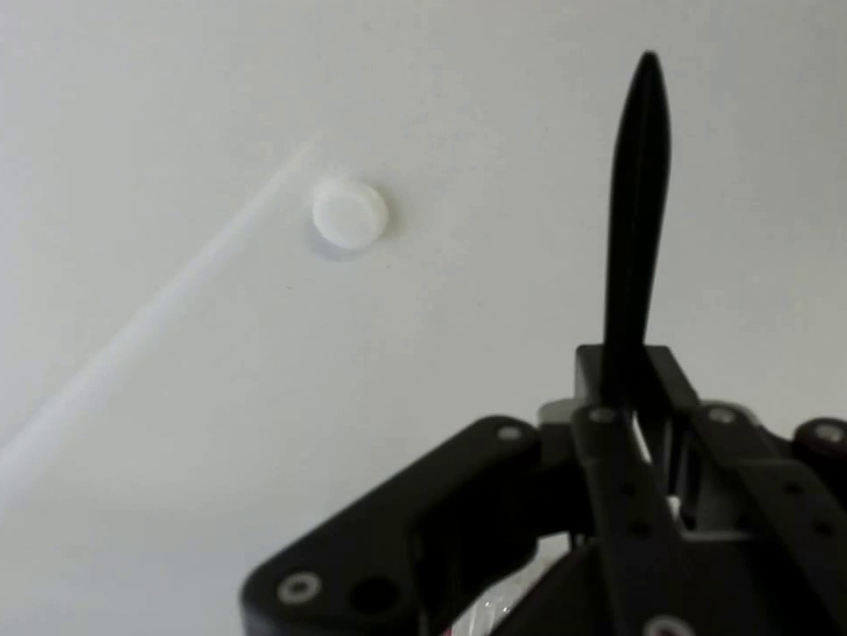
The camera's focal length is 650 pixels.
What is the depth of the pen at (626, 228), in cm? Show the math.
True size ≈ 1.1 cm
Edge pixels: (609, 227), (660, 232)
Apparent size = sqrt((660 - 609)^2 + (232 - 227)^2) = 51 px
Distance = focal length * true size / apparent size = 650 * 1.1 / 51 = 14.0 cm
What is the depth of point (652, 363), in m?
0.156
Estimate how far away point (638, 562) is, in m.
0.080
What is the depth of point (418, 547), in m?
0.094
